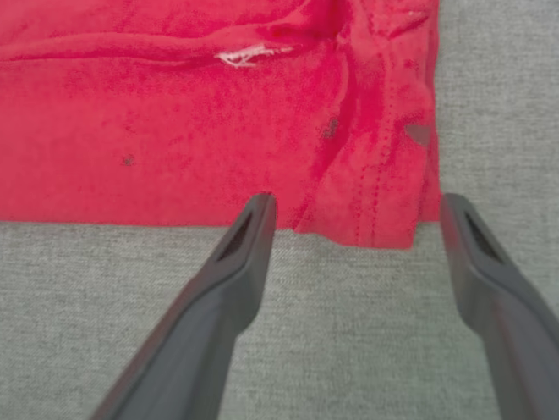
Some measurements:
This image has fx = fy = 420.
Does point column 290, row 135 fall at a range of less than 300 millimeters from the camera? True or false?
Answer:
True
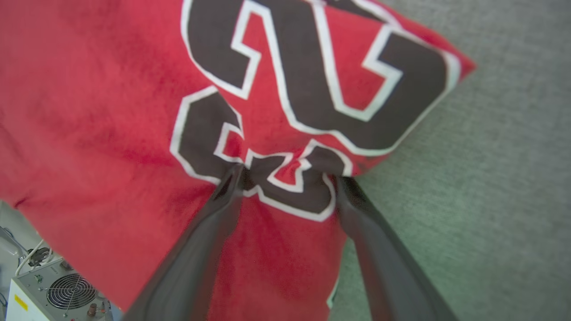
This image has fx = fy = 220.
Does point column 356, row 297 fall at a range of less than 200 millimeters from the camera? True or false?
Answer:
True
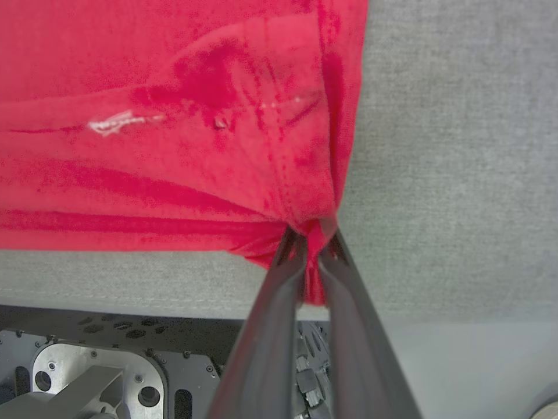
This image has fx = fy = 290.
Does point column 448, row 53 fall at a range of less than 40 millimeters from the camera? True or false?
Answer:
False
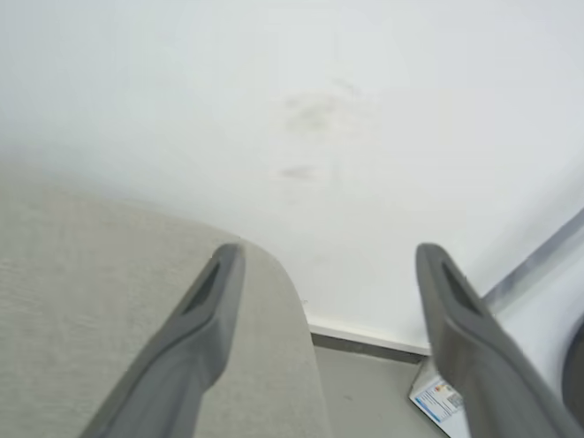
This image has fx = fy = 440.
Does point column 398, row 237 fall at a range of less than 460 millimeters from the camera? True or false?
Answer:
False
